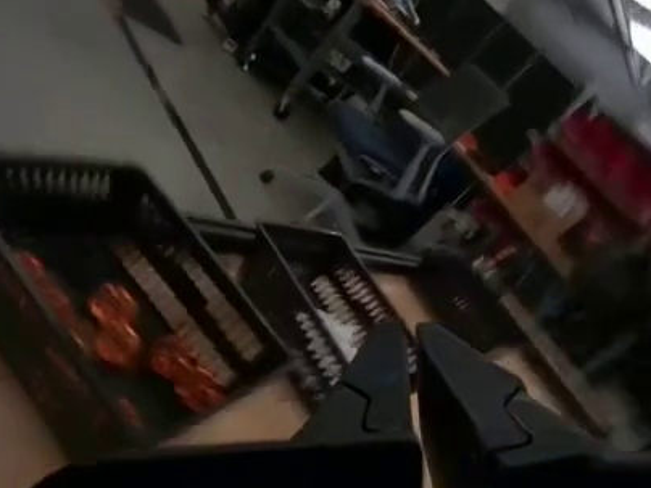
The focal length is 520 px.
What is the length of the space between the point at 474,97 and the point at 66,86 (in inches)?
69.95

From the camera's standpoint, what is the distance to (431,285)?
24.38 inches

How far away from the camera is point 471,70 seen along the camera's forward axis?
2.629 meters

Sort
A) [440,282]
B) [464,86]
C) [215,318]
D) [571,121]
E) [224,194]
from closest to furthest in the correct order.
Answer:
[215,318], [440,282], [224,194], [464,86], [571,121]

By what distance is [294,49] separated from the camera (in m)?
3.723

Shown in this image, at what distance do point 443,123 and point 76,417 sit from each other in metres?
2.550

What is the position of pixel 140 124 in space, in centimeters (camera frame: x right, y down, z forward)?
(-75.6, -49.3, 226.8)

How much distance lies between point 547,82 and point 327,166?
210.0 cm

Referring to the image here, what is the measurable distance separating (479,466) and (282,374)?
0.223 m

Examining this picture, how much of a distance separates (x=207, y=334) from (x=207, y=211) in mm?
1887

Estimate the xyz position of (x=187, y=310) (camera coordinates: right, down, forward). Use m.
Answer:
(-0.077, 0.038, 0.305)

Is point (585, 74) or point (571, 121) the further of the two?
point (585, 74)

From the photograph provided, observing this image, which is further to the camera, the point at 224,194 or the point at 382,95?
the point at 382,95

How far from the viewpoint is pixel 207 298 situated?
30.2 centimetres

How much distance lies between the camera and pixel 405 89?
293.6 cm

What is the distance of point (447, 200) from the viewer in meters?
3.207

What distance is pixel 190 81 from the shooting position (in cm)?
299.0

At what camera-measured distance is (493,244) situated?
9.241ft

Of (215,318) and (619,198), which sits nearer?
(215,318)

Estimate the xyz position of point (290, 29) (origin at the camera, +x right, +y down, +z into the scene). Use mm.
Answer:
(-235, -1515, 3771)

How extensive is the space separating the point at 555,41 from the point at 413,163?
8.890 feet

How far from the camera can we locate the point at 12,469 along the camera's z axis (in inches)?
8.08

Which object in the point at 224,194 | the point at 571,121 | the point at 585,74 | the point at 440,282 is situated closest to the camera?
the point at 440,282
